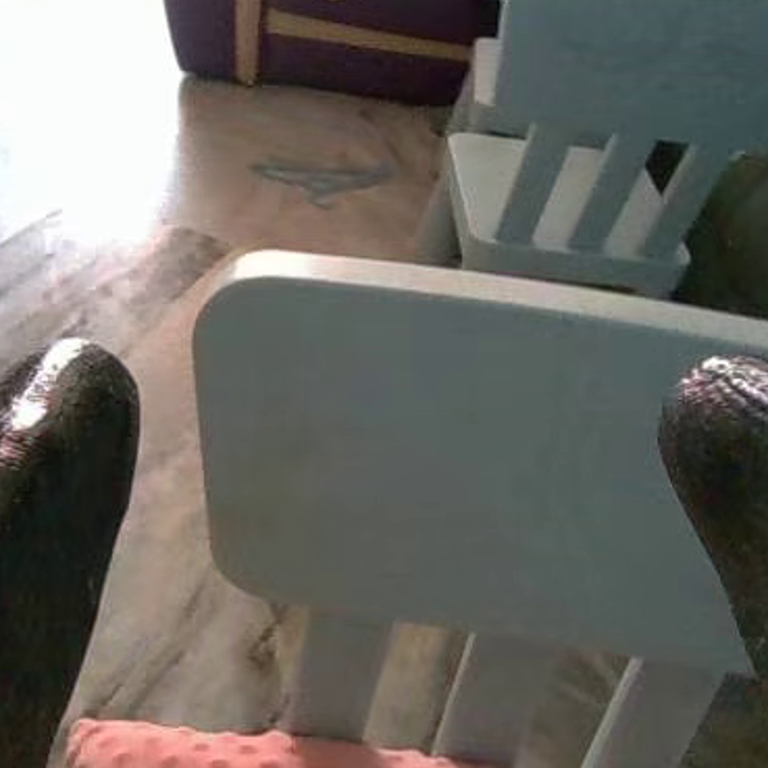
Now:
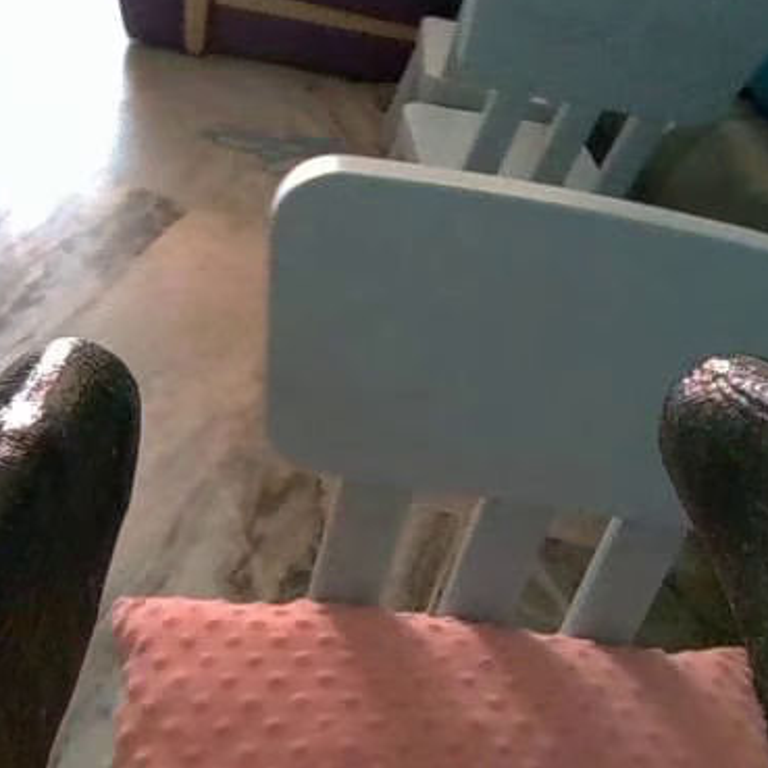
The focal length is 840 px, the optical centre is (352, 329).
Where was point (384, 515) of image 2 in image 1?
[358, 645]
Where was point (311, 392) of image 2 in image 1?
[256, 517]
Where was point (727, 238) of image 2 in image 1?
[752, 341]
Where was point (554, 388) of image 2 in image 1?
[545, 515]
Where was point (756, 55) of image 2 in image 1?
out of view
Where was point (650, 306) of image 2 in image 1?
[657, 423]
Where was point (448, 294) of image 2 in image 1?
[406, 411]
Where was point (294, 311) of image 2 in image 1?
[226, 430]
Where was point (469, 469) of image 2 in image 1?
[450, 601]
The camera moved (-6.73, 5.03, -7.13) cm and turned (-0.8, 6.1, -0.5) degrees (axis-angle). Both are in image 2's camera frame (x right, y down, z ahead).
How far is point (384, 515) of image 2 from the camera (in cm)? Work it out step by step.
In image 1: (358, 645)
Lens distortion: small
Corrected for the turn = (358, 645) rotated by (0.8, -6.1, 0.5) degrees = (266, 633)
Parallax in x = 266 - 384 = -118 px
Pixels from centre = 266 - 352 = -86 px
Depth = (focal length * move right - pixels from centre * move ahead) / parallax = (840 * (-6.73) - (-86) * (-7.13)) / (-118) = (-5653.2 - 613.18) / (-118) = -6266.38 / (-118) = 53.1 cm
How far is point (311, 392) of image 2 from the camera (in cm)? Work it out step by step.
In image 1: (256, 517)
Lens distortion: small
Corrected for the turn = (256, 517) rotated by (0.8, -6.1, 0.5) degrees = (163, 507)
Parallax in x = 163 - 311 = -148 px
Pixels from centre = 163 - 352 = -189 px
Depth = (focal length * move right - pixels from centre * move ahead) / parallax = (840 * (-6.73) - (-189) * (-7.13)) / (-148) = (-5653.2 - 1347.57) / (-148) = -7000.77 / (-148) = 47.3 cm
